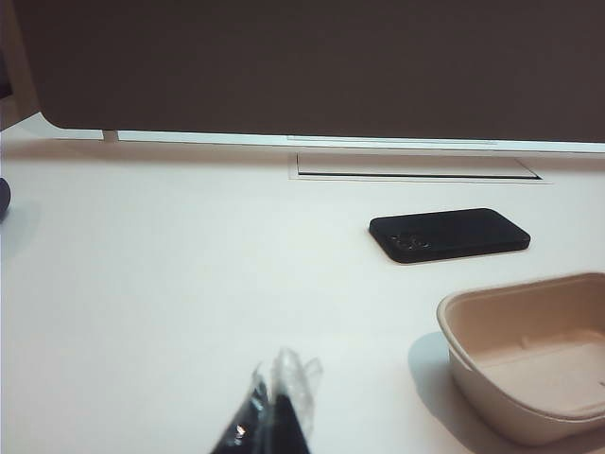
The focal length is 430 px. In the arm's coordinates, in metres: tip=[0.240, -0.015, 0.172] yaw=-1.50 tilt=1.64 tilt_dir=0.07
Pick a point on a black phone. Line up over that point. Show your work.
Black phone: at (449, 234)
Spot straight below the gripper: below the picture
Offset right in the picture: about 0.162 m
Offset up in the picture: about 0.354 m
Picture right, in the arm's axes = (cos(yaw), sin(yaw)) = (cos(-1.50), sin(-1.50)) = (0.071, -0.997)
Picture up, in the arm's axes = (-sin(yaw), cos(yaw)) = (0.997, 0.071)
Move = offset right * picture right + offset up * picture up = 0.162 * (0.071, -0.997) + 0.354 * (0.997, 0.071) = (0.364, -0.136) m
New position = tip + move = (0.240, -0.015) + (0.364, -0.136) = (0.604, -0.151) m
Length of the move = sqrt(0.364^2 + (-0.136)^2) = 0.389 m
Already lined up (within 0.02 m)? 0.389 >= 0.02, so no
